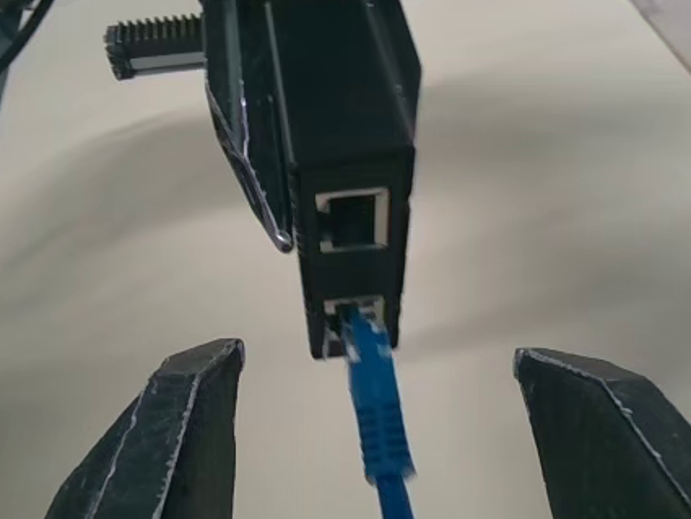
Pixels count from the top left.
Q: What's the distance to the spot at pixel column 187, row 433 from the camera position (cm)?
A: It's about 6.8 cm away.
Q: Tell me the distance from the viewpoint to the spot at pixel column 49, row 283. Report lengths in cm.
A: Roughly 30.6 cm.
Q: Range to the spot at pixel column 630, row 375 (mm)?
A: Around 80 mm.
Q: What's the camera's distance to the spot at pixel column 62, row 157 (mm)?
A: About 365 mm from the camera.
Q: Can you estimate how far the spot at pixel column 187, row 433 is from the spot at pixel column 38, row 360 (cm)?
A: Around 24.2 cm.
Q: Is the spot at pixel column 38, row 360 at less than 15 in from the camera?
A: Yep
